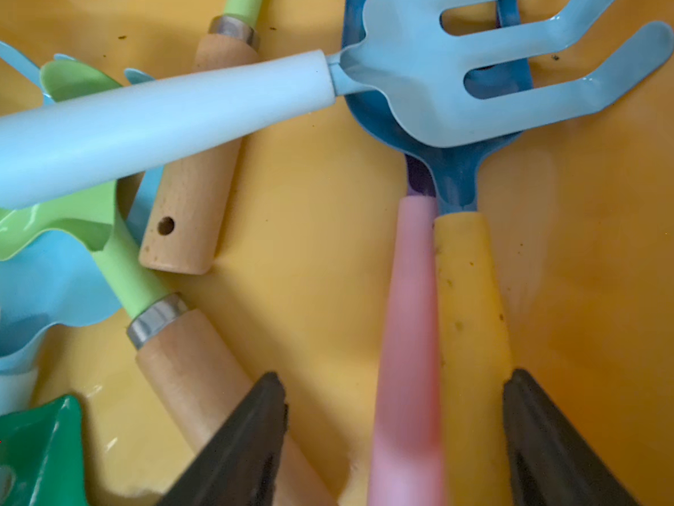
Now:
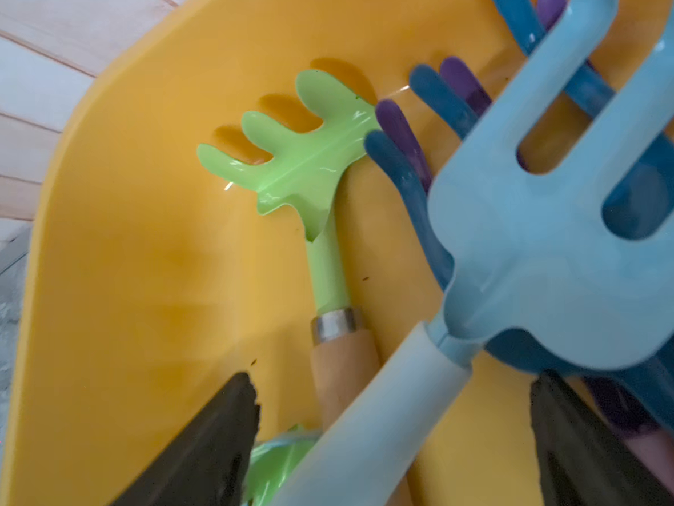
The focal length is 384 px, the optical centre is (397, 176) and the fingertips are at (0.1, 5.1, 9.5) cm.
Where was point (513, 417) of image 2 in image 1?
[335, 164]
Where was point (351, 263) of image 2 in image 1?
[264, 8]
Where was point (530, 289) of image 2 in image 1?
[403, 83]
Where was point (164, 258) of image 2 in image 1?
out of view
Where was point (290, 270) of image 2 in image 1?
out of view
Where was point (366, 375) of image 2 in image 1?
[251, 62]
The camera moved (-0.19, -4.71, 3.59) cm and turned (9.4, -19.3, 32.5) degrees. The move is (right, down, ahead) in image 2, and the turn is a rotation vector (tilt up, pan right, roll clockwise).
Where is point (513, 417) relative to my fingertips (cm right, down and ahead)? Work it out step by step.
Match in image 1: (335, 164)
Lens distortion: small, but non-square pixels can throw off triangulation
Estimated depth ≈ 11.4 cm
Right of the camera ≈ 3.5 cm
Down from the camera ≈ 6.7 cm
Offset = (right, down, depth) - fingertips = (3.5, 6.7, 11.4) - (0.1, 5.1, 9.5) = (3.4, 1.6, 1.9) cm
Is that point where the fingertips would close? no
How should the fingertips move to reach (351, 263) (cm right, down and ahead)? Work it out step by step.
Match in image 1: (264, 8)
Lens distortion: small, but non-square pixels can throw off triangulation
Estimated depth ≈ 15.1 cm
Right of the camera ≈ -1.8 cm
Down from the camera ≈ 3.2 cm
Offset = (right, down, depth) - fingertips = (-1.8, 3.2, 15.1) - (0.1, 5.1, 9.5) = (-1.9, -1.9, 5.6) cm
Is that point where the fingertips would close? no
